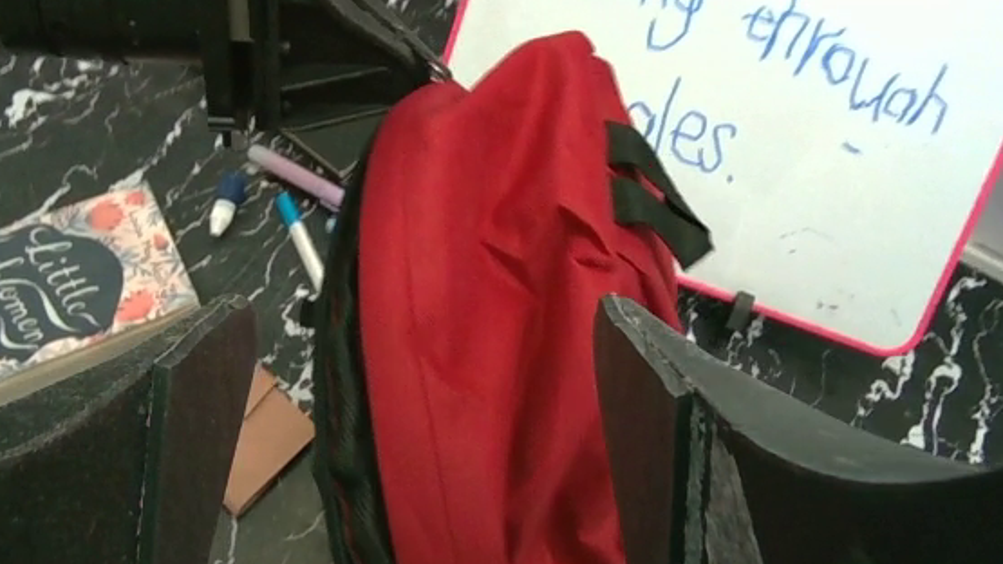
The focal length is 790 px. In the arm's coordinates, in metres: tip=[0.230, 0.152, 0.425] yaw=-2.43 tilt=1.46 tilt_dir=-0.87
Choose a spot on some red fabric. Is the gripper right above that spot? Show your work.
Red fabric: at (496, 243)
Spot straight below the gripper: (403, 418)
Offset right in the picture ≈ 0.027 m
Offset up in the picture ≈ 0.059 m
Picture right, in the arm's axes = (cos(yaw), sin(yaw)) = (cos(-2.43), sin(-2.43)) = (-0.757, -0.653)
Picture up, in the arm's axes = (-sin(yaw), cos(yaw)) = (0.653, -0.757)
Move = offset right × picture right + offset up × picture up = 0.027 × (-0.757, -0.653) + 0.059 × (0.653, -0.757) = (0.018, -0.062) m
New position = tip + move = (0.230, 0.152) + (0.018, -0.062) = (0.248, 0.090) m
Length of the move = √(0.018² + (-0.062)²) = 0.065 m
Lined up (within 0.02 m)? 0.065 ≥ 0.02, so no
